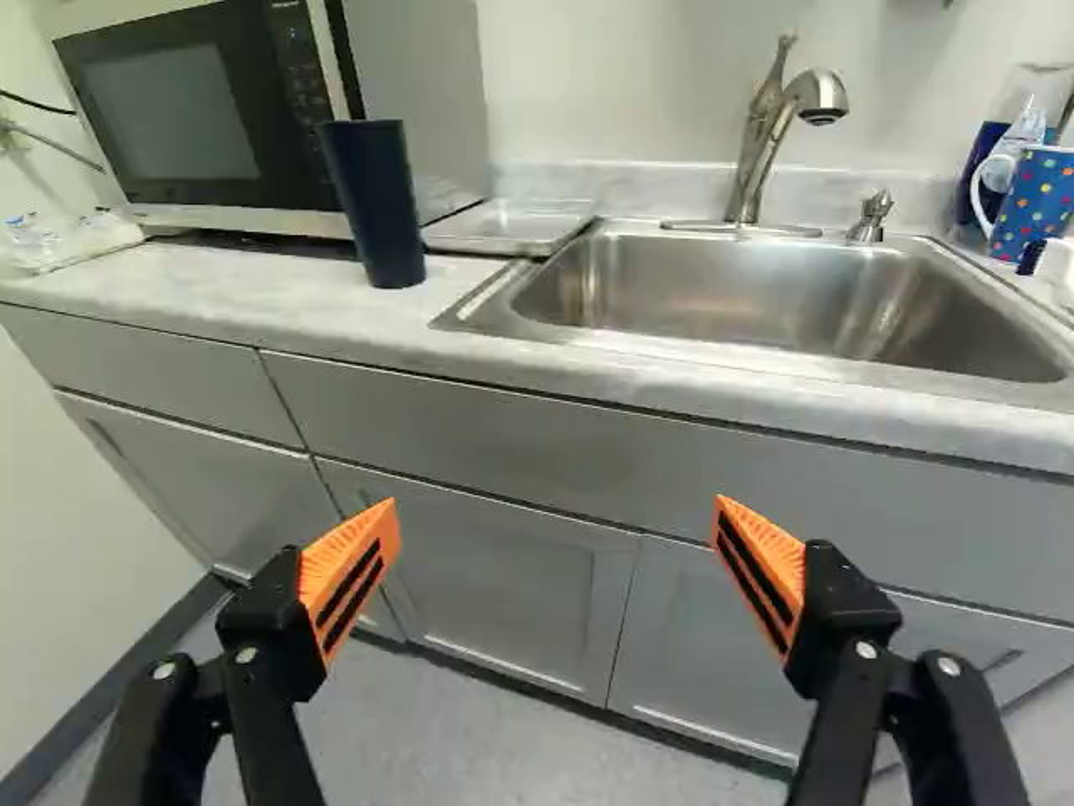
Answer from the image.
The real-world width of the dark blue cup seen at (x=375, y=202) is close to eight centimetres.
The distance separating the dark blue cup seen at (x=375, y=202) and the steel sink seen at (x=791, y=311) is roughly sixty-six centimetres.
Looking at the dark blue cup seen at (x=375, y=202) and the steel sink seen at (x=791, y=311), the camera sits closer to the dark blue cup.
